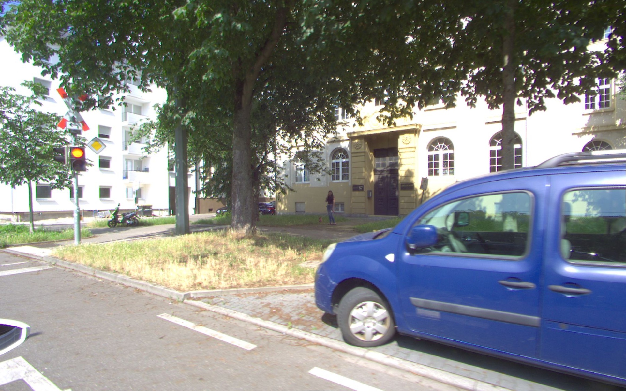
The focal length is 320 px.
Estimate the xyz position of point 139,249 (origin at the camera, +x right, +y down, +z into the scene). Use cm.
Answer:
(-458, 120, 841)

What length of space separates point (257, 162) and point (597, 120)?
20.9 meters

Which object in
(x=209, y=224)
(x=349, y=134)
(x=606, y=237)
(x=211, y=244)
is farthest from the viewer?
(x=349, y=134)

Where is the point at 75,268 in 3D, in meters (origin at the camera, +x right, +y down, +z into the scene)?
(-5.26, 1.42, 7.07)

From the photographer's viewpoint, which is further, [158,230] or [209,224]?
[209,224]

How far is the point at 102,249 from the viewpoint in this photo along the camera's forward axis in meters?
8.05

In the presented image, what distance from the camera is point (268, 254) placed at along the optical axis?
7.98m

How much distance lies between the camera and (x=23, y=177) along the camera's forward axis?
12042 mm

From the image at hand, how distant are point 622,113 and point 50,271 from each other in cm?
2756

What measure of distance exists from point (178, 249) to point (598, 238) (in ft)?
26.3

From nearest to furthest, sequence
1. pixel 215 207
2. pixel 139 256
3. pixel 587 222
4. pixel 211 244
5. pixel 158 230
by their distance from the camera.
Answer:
1. pixel 587 222
2. pixel 139 256
3. pixel 211 244
4. pixel 158 230
5. pixel 215 207

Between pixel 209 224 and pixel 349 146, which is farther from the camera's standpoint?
pixel 349 146

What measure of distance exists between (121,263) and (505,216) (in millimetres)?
7016

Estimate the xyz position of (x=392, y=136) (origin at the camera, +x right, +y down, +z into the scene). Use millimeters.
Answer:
(5002, -4011, 20344)

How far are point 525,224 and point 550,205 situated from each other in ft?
0.71

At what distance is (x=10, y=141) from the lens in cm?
1179

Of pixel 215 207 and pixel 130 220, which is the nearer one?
pixel 130 220

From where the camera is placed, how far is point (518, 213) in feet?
8.25

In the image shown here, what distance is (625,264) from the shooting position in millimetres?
3266

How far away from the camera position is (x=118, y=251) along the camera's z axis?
7842mm

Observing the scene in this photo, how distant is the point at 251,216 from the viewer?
1018cm

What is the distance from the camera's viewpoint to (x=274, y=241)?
9254 millimetres

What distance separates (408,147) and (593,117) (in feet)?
39.0
